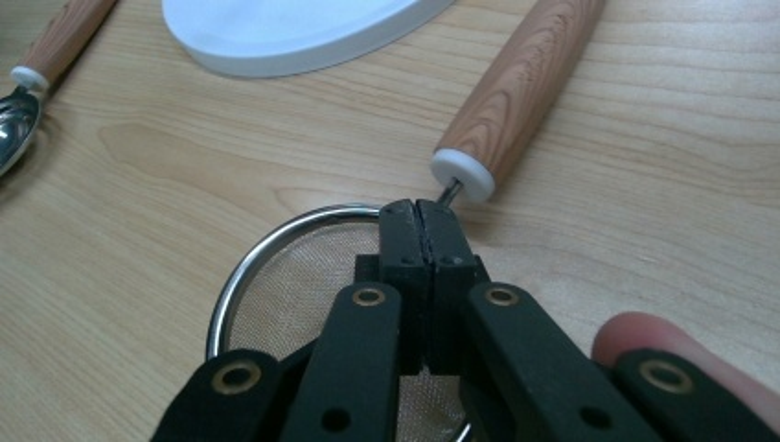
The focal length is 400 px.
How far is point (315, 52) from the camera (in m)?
0.18
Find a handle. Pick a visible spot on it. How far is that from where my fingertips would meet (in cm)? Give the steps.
Where the fingertips would meet: pixel (420, 244), depth ≈ 11.2 cm
Handle: pixel (486, 139), depth ≈ 11.8 cm
Ahead = object depth − fingertip depth = 11.8 − 11.2 = 0.6 cm
Right of the fingertips ≈ 2.0 cm
Down from the fingertips ≈ -3.1 cm
Distance = √(ahead² + right² + down²) = √(0.6² + 2.0² + (-3.1)²) = 3.7 cm
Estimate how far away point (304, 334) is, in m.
0.11
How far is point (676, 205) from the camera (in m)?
0.12
